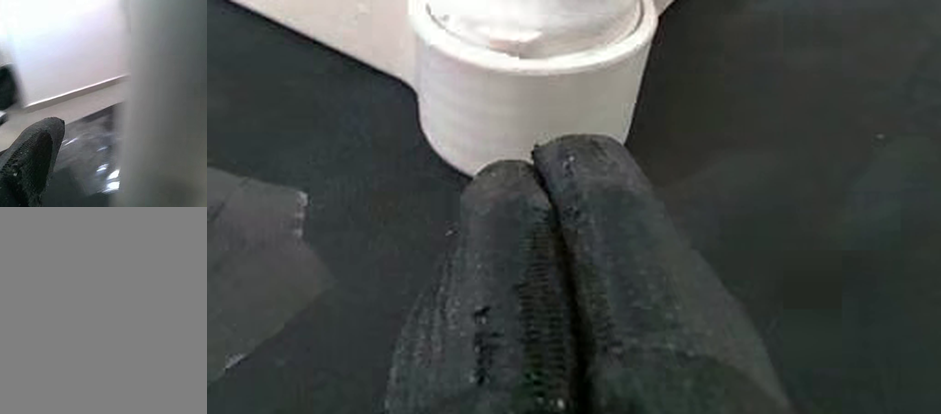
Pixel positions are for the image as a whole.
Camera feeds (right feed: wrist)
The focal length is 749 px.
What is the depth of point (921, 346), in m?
0.132
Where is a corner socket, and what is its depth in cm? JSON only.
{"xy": [530, 78], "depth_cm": 13.4}
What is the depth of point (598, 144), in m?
0.097
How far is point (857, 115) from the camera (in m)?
0.184
